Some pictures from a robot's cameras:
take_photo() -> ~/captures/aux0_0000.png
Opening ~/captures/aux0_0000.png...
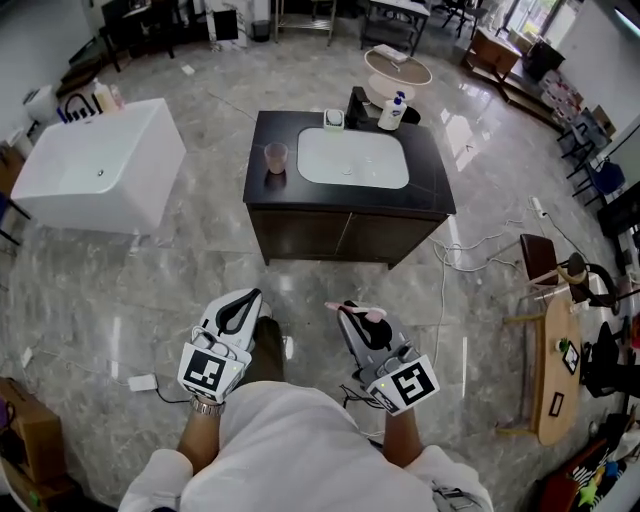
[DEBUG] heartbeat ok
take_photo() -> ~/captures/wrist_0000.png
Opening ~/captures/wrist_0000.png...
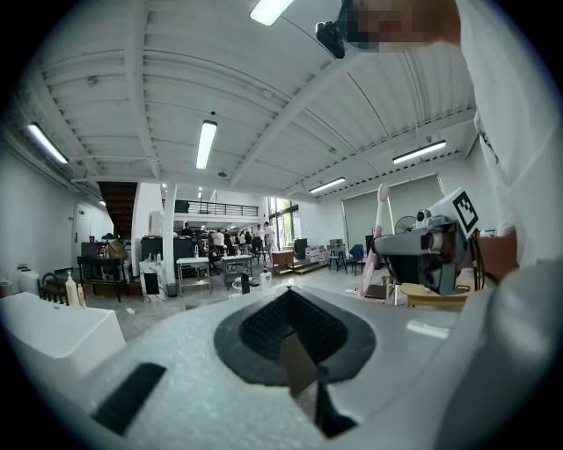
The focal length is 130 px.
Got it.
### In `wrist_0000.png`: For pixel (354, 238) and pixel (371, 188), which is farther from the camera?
Pixel (354, 238)

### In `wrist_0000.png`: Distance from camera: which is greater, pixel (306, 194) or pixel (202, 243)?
Pixel (306, 194)

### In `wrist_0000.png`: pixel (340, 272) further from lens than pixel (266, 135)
Yes

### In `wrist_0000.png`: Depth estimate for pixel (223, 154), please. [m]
2.39 m

